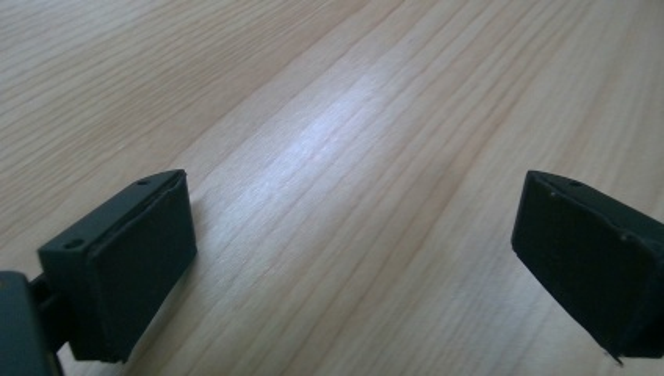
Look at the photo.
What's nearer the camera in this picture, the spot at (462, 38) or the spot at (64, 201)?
The spot at (64, 201)
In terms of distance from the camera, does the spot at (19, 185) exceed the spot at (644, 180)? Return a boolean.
False
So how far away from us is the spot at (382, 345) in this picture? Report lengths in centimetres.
~9.7 centimeters
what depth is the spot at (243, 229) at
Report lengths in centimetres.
~10.1 centimeters
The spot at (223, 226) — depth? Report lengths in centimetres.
~10.0 centimeters
